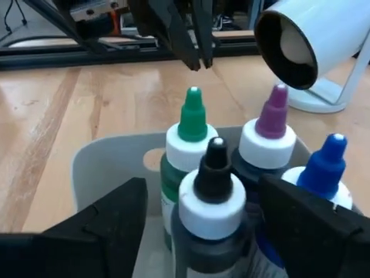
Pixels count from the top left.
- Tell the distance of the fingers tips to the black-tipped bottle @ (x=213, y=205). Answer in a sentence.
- From the fingertips, the distance to the black-tipped bottle @ (x=213, y=205) comes to 18 mm.
